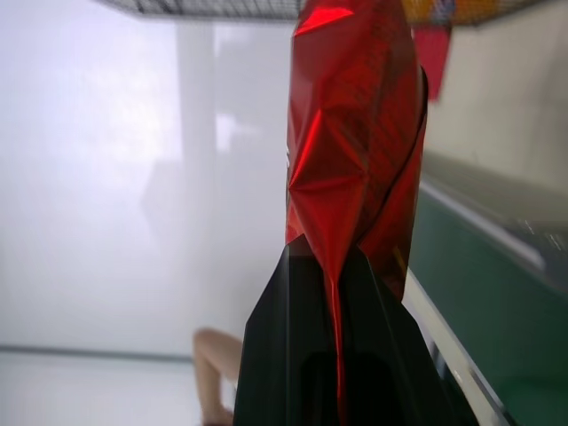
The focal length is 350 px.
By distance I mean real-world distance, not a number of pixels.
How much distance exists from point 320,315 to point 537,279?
0.547 ft

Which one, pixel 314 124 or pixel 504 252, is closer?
pixel 314 124

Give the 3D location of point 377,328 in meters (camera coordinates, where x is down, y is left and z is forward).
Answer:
(0.021, -0.017, 0.062)

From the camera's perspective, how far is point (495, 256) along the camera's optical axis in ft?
0.700

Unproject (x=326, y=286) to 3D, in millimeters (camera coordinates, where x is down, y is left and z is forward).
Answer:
(14, -8, 69)

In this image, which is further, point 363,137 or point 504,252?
point 504,252

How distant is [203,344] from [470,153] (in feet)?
2.504

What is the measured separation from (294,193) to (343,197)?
1.1 centimetres

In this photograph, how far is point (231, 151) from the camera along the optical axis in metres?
0.875

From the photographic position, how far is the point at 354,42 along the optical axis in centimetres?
8.9

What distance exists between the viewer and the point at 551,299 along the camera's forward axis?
0.544 ft

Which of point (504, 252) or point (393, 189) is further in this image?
point (504, 252)

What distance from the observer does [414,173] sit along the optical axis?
99 mm

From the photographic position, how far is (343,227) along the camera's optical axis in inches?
2.93

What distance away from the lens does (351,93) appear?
3.37 inches

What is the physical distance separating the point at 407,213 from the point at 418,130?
2.4 centimetres

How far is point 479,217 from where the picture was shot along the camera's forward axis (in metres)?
0.232

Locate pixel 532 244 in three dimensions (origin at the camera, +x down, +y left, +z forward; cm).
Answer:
(1.6, -12.6, 17.6)

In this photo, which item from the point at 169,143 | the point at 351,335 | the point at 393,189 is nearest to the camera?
the point at 351,335

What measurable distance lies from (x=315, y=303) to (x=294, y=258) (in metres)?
0.013

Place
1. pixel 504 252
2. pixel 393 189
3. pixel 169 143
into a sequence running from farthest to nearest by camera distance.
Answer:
1. pixel 169 143
2. pixel 504 252
3. pixel 393 189

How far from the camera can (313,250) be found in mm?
75
